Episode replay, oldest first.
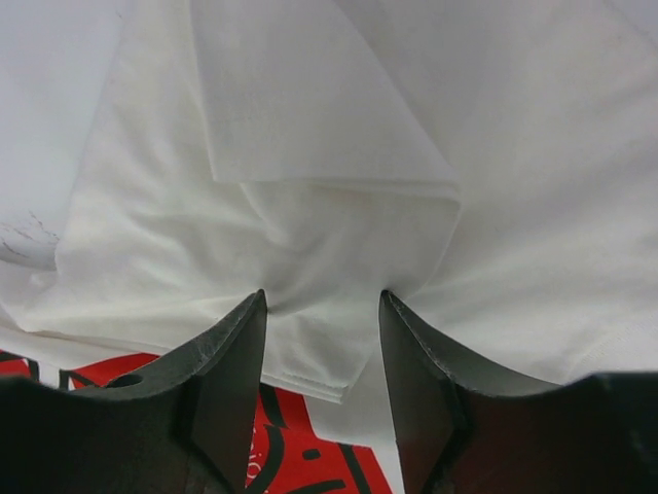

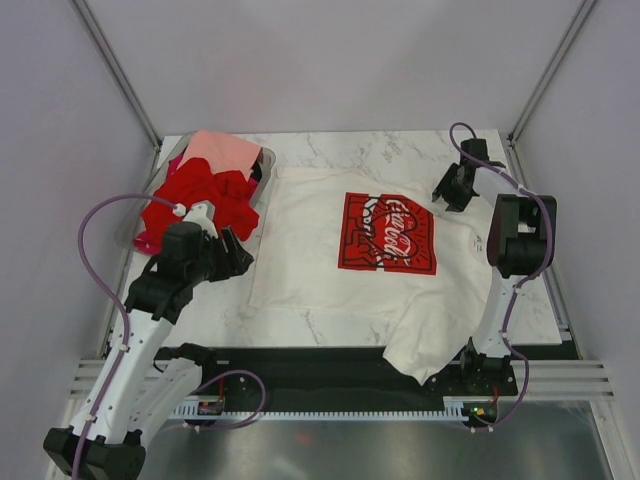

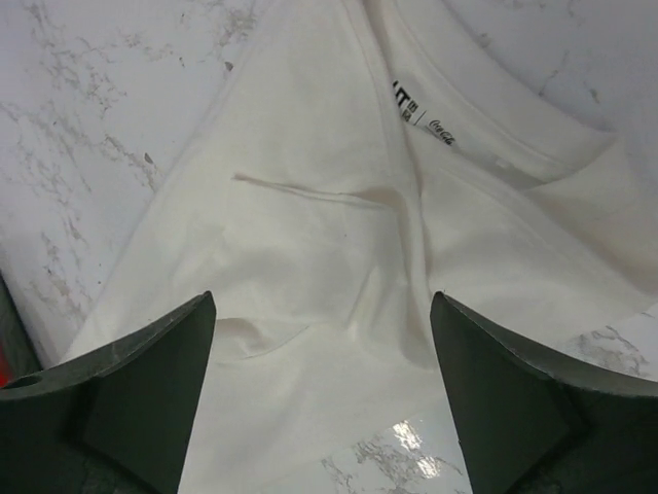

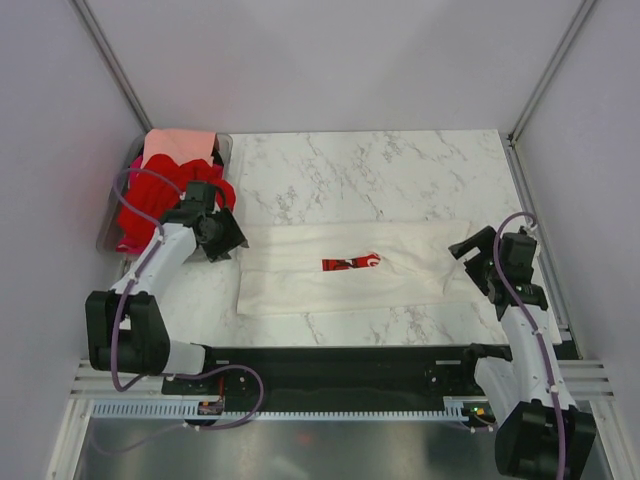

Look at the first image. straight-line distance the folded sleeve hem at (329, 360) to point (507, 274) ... 8.5 cm.
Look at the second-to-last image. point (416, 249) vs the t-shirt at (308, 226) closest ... Point (416, 249).
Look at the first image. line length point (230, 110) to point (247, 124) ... 0.7 cm.
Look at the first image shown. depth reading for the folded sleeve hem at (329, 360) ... 17.9 cm.
